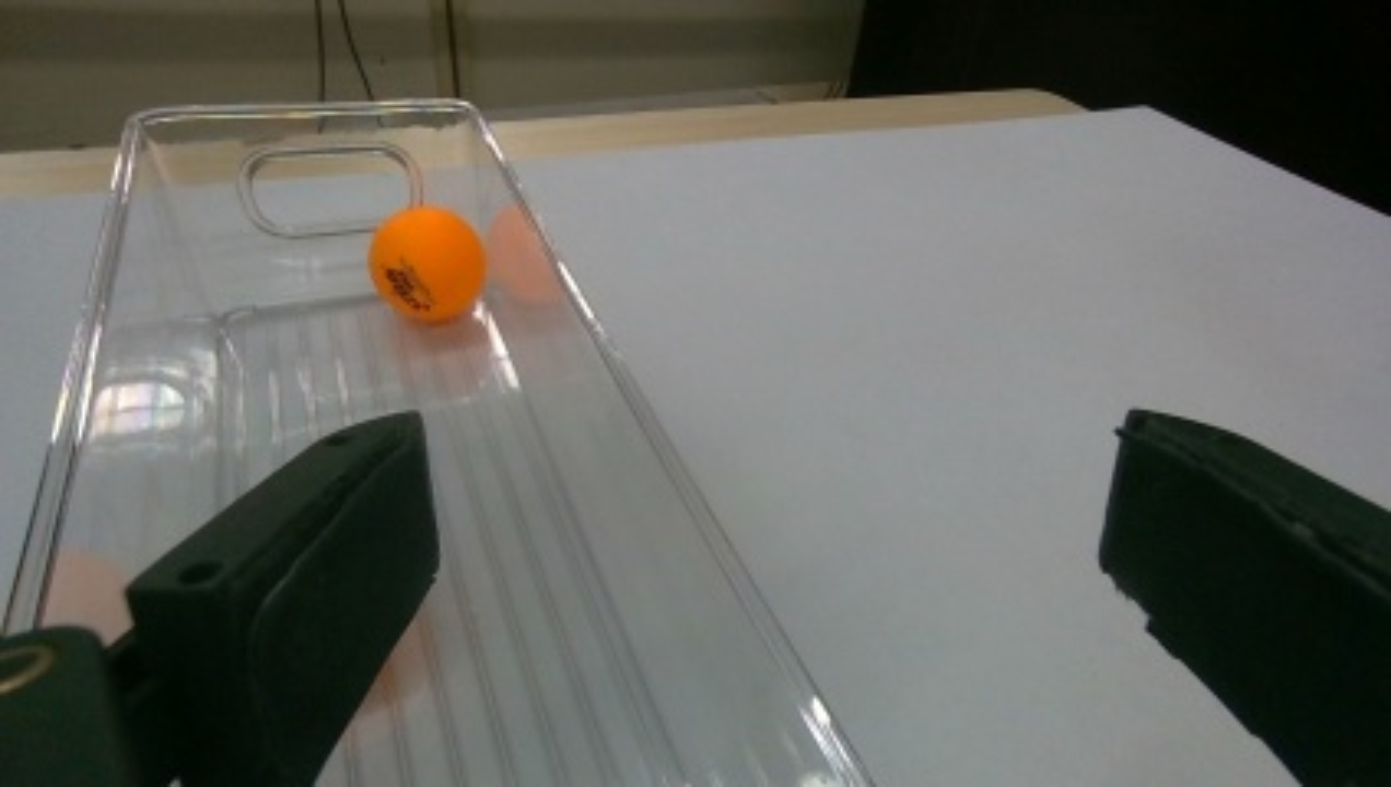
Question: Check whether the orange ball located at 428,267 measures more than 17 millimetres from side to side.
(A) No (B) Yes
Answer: B

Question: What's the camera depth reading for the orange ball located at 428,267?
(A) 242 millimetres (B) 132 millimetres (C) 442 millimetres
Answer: A

